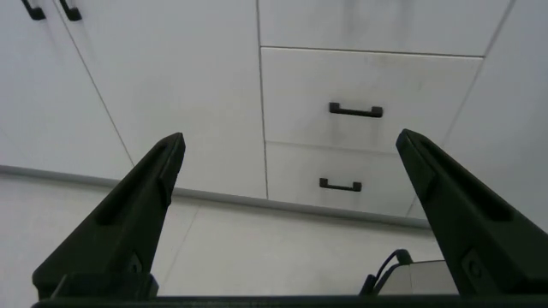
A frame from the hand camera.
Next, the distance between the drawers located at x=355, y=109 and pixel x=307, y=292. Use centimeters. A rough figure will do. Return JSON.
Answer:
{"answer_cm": 46}
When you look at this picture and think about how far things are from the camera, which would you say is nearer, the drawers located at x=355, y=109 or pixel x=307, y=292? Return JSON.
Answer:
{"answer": "drawers located at x=355, y=109"}
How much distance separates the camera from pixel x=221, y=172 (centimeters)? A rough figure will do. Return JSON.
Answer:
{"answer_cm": 73}
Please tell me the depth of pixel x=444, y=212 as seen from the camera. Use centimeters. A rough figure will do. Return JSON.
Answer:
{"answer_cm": 10}
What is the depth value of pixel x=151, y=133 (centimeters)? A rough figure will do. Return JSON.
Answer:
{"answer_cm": 68}
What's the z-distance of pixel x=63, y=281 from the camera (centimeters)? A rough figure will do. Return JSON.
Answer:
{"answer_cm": 6}
